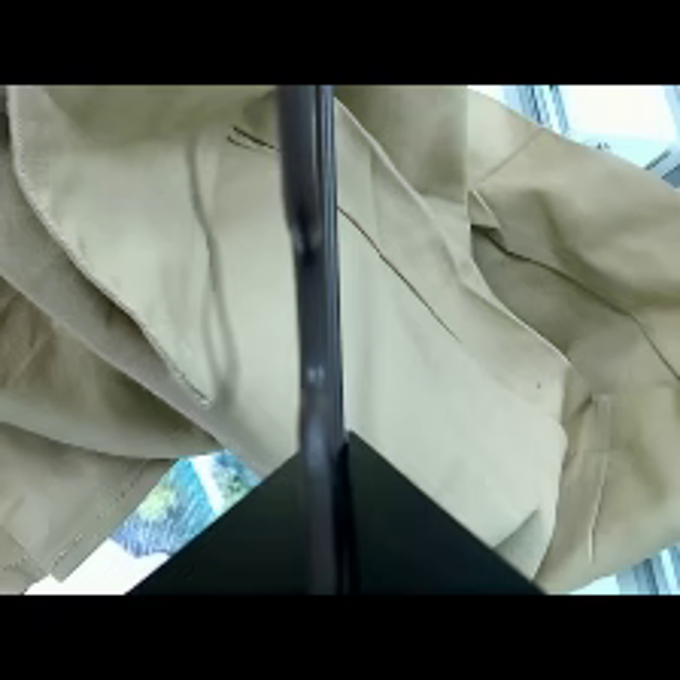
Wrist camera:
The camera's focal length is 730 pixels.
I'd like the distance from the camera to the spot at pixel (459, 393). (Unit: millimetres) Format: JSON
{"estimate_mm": 285}
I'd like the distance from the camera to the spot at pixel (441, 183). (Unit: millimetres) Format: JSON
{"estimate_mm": 326}
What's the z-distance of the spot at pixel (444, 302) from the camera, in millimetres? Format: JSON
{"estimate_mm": 298}
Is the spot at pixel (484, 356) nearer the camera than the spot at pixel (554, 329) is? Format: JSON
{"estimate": true}
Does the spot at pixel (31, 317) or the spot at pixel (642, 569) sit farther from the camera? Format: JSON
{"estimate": "spot at pixel (642, 569)"}
